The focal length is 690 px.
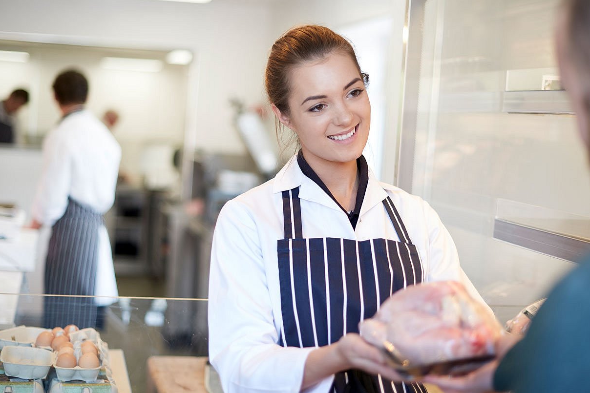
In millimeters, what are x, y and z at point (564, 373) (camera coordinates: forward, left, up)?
(463, -181, -119)

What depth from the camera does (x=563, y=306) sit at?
469 mm

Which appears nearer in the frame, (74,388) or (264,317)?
(264,317)

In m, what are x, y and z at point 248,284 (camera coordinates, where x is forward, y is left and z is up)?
(1.11, 0.07, -0.14)

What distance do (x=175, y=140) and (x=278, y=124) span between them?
164 inches

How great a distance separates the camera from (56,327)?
162 centimetres

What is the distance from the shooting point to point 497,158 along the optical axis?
1.65 metres

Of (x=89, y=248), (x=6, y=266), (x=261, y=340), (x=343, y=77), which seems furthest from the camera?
(x=89, y=248)

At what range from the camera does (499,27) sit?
166 cm

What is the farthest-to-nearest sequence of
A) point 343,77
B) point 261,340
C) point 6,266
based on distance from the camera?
point 6,266
point 343,77
point 261,340

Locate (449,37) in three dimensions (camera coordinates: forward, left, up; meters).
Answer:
(1.78, -0.40, 0.41)

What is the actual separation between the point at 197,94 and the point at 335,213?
4.24 metres

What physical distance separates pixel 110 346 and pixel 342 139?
811mm

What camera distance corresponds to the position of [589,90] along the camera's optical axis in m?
0.52

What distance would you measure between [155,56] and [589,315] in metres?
5.37

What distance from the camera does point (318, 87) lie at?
1254mm

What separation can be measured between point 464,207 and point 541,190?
25cm

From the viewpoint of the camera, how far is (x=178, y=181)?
5.54m

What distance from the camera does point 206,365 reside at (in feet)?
5.90

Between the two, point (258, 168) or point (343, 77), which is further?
point (258, 168)

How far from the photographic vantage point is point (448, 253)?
126 cm

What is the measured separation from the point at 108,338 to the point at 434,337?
1.09m
